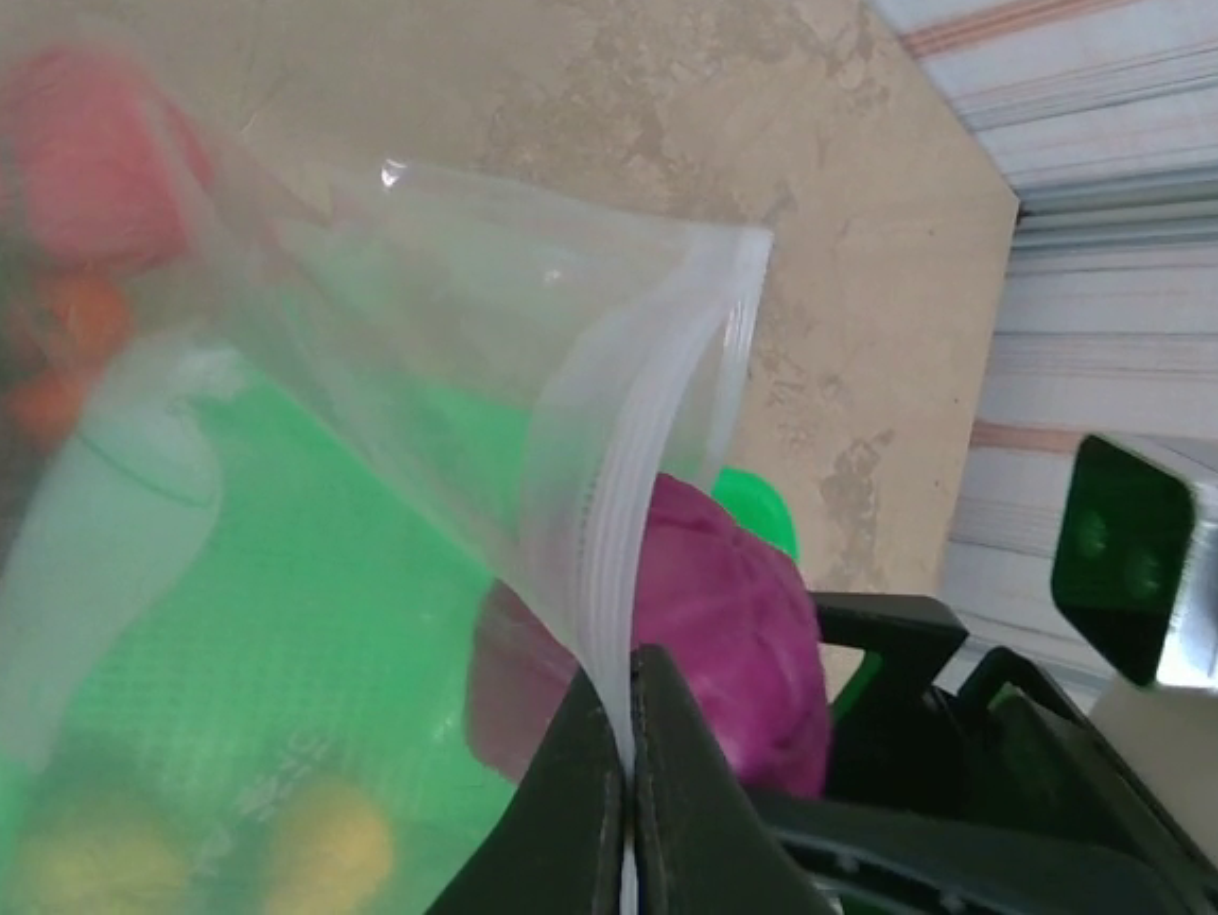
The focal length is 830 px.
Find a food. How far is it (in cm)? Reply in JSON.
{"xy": [332, 850], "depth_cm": 35.6}
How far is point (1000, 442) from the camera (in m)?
0.88
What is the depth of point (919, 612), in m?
0.20
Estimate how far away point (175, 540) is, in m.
0.33
